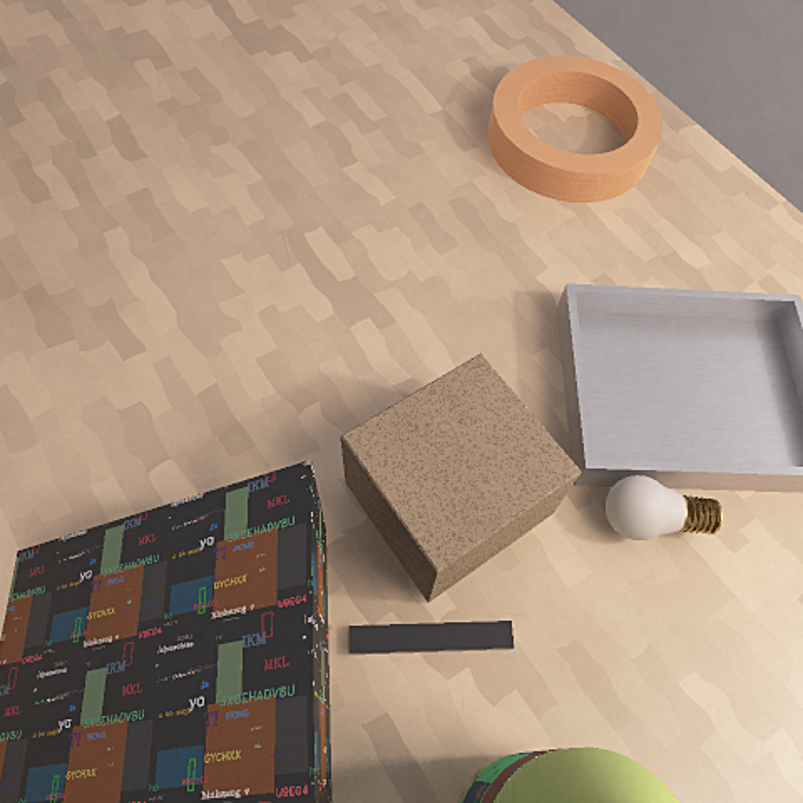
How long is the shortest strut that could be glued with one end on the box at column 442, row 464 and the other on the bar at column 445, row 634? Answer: Around 1 centimeter
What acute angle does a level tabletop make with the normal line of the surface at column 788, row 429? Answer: Around 90 deg
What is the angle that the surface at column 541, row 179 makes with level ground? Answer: Around 90 deg
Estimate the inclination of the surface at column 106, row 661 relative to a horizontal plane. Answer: Around 31 deg
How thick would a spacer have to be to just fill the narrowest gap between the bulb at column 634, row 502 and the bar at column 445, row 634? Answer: Around 6 centimeters
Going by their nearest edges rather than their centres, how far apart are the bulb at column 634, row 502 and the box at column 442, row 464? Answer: Around 2 centimeters
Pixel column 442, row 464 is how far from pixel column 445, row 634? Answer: Around 8 centimeters
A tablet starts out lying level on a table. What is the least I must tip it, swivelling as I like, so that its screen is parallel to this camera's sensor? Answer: Around 28 deg
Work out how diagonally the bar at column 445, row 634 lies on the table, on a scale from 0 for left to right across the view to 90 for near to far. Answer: Around 1 deg
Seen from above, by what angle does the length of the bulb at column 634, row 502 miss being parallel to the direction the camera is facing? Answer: Around 86 deg
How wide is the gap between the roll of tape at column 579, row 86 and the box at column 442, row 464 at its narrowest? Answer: Around 16 centimeters
